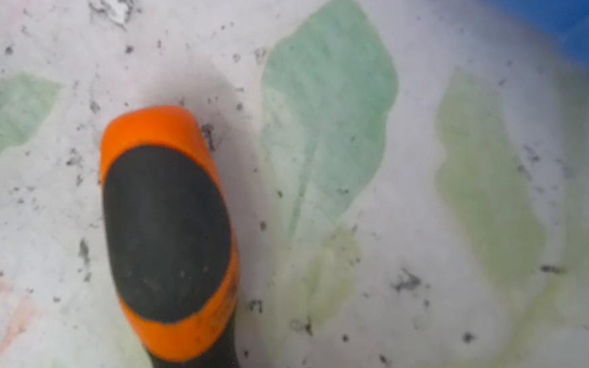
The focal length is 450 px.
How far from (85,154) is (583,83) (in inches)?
4.43

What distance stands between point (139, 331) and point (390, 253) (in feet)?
0.187

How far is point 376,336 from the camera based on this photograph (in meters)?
0.109

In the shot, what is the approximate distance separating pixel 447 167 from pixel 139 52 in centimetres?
7.5

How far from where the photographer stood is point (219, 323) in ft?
0.286

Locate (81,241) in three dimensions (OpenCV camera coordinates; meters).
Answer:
(-0.051, 0.013, 0.103)

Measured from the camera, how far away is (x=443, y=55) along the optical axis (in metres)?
0.106

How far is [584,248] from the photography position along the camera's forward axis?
0.363 feet

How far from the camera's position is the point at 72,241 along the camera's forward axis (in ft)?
0.336

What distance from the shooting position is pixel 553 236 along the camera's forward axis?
4.33 inches

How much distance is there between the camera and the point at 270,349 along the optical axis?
0.107 meters

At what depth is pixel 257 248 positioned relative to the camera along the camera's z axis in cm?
10.6

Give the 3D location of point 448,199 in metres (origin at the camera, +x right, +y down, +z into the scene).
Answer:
(0.033, 0.003, 0.108)

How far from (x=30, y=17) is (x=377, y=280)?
0.329ft

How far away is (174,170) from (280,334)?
0.154 ft

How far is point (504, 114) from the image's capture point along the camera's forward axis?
0.108 m

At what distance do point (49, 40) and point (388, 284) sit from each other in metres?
0.096

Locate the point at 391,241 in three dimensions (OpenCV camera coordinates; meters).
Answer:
(0.021, 0.012, 0.108)
